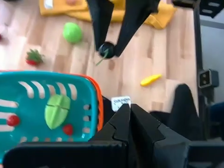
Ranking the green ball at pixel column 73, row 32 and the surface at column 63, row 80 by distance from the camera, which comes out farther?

the green ball at pixel column 73, row 32

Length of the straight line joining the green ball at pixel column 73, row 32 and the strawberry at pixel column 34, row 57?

about 11.6 cm

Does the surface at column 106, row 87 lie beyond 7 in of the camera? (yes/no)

yes

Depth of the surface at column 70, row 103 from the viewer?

about 35.9 cm

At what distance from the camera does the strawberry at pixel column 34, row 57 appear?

about 38.2 cm

